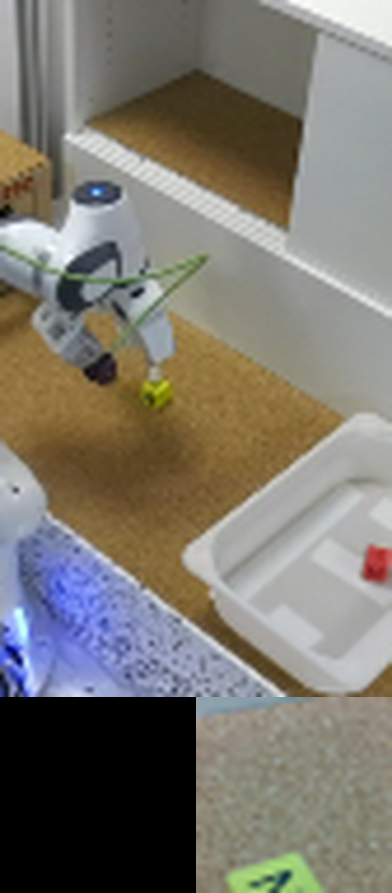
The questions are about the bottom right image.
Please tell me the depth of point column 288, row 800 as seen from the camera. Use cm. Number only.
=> 34.7
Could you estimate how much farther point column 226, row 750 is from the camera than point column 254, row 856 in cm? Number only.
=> 6.8
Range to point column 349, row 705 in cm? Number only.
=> 42.3
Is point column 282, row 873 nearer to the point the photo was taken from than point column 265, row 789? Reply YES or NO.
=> YES
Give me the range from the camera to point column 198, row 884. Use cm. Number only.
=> 29.7
